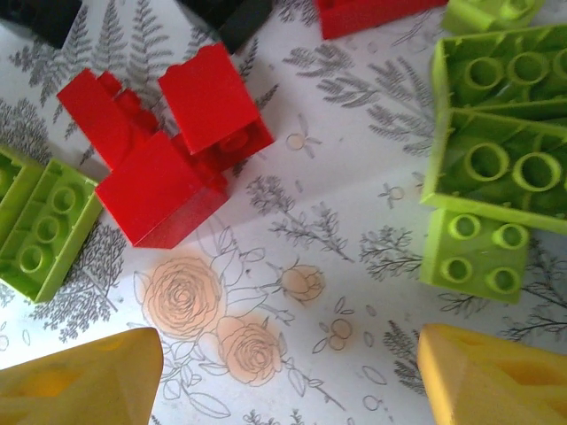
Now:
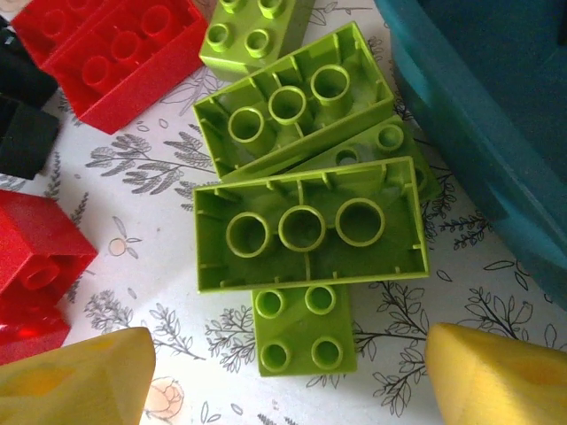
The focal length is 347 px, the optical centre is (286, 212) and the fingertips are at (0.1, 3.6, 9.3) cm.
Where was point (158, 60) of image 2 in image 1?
out of view
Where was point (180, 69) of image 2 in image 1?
[409, 5]
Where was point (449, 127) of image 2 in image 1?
out of view
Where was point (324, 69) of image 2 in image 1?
out of view
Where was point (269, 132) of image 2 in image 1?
[497, 87]
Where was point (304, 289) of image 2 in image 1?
[500, 224]
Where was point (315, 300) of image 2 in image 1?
[505, 236]
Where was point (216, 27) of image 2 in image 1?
out of view
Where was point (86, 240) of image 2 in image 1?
[266, 126]
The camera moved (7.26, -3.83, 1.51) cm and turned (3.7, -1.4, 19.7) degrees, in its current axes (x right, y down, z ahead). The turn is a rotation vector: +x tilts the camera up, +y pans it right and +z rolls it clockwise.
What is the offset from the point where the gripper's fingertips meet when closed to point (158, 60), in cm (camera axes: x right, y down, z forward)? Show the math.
In image 1: out of view, so can't triangulate
Depth ≈ 13.3 cm
Right of the camera = (x − centre x) × depth ÷ focal length = (158 − 286) × 13.3 ÷ 347 = -4.9 cm
Down from the camera = (y − centre y) × depth ÷ focal length = (60 − 212) × 13.3 ÷ 347 = -5.8 cm
From the fingertips = (right, down, depth) − fingertips = (-4.9, -5.8, 13.3) − (0.1, 3.6, 9.3) = (-5.0, -9.4, 4.0) cm
Between the fingers? no
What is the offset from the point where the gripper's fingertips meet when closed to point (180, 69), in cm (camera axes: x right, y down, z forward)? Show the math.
In image 1: (409, 5)
Lens distortion: small
Corrected for the turn = (409, 5) rotated by (-3.7, 1.4, -19.7) degrees = (342, 3)
Shift in x = 342 − 180 = 162 px
Pixels from centre = 342 − 286 = 56 px
Depth = (focal length × move right − pixels from centre × move ahead) ÷ shift = (347 × 7.26 − 56 × 1.51) ÷ 162 = (2519.22 − 84.56) ÷ 162 = 2434.66 ÷ 162 = 15.0 cm
Right of the camera = (x − centre x) × depth ÷ focal length = (180 − 286) × 15.0 ÷ 347 = -4.6 cm
Down from the camera = (y − centre y) × depth ÷ focal length = (69 − 212) × 15.0 ÷ 347 = -6.2 cm
From the fingertips = (right, down, depth) − fingertips = (-4.6, -6.2, 15.0) − (0.1, 3.6, 9.3) = (-4.7, -9.8, 5.7) cm
Between the fingers? no
